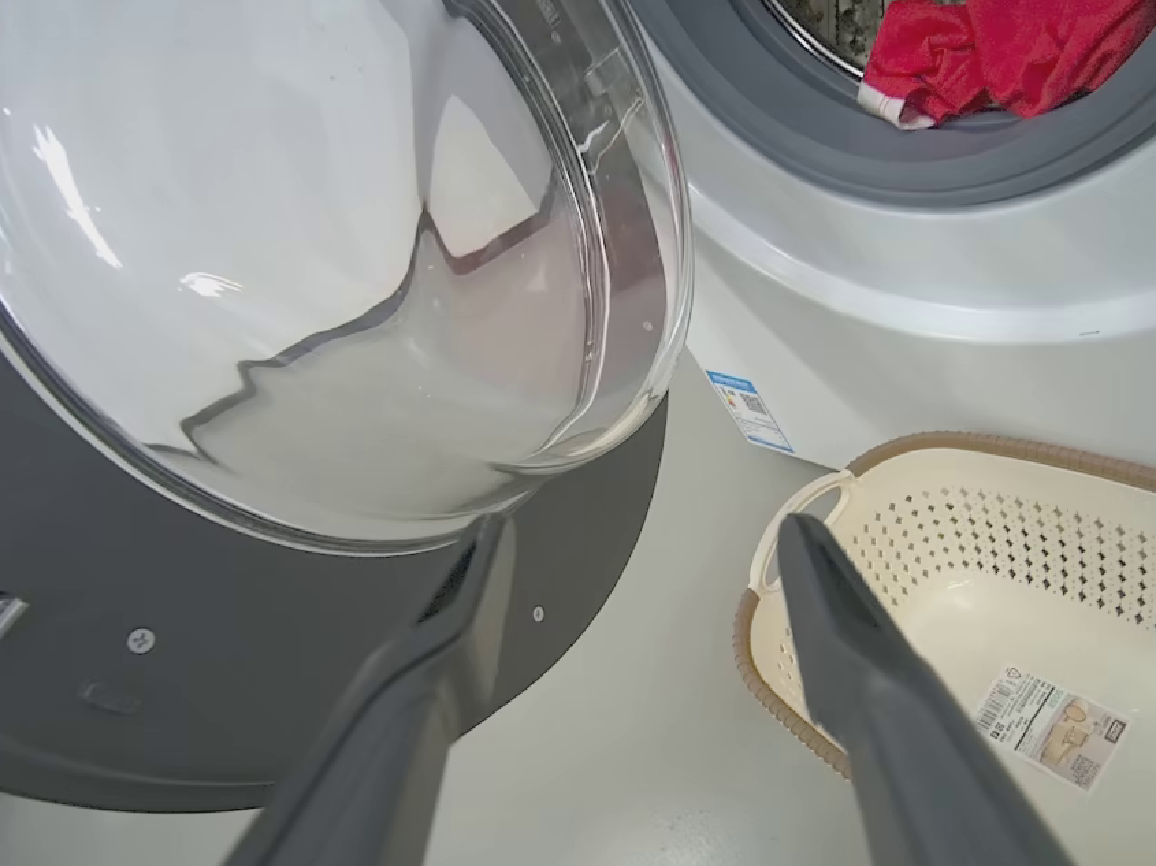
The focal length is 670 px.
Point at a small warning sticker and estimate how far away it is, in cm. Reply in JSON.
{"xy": [1037, 721], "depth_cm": 45.1}
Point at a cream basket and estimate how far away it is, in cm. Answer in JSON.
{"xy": [1060, 564], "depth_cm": 47.4}
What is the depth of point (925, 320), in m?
0.420
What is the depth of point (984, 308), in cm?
39.2
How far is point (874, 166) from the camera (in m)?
0.376
